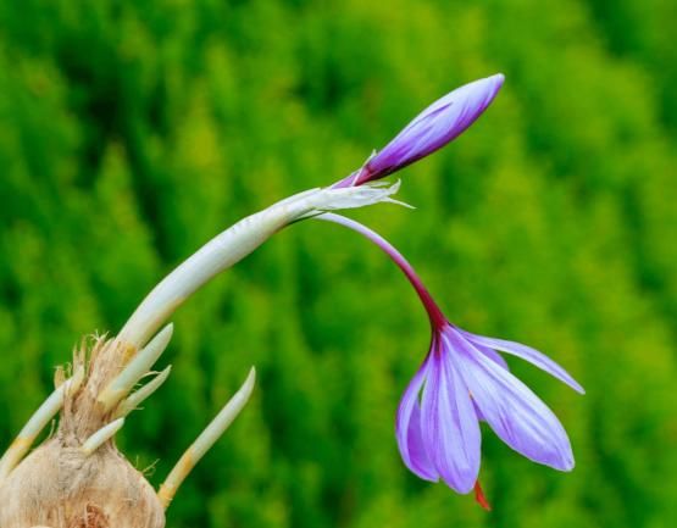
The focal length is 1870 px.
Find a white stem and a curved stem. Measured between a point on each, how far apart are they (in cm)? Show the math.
White stem: at (238, 250), depth: about 38.3 cm
Curved stem: at (395, 259), depth: about 39.3 cm
Gap across the image: about 3.3 cm
Depth gap = 39.3 - 38.3 = 1.0 cm
Straight-line distance = sqrt(gap across the image^2 + depth gap^2) = sqrt(3.3^2 + 1.0^2) = 3.4 cm
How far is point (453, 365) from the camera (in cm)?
40.9
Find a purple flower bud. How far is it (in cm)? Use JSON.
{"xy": [429, 129], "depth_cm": 39.5}
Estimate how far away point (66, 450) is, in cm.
39.1
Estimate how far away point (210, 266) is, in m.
0.38
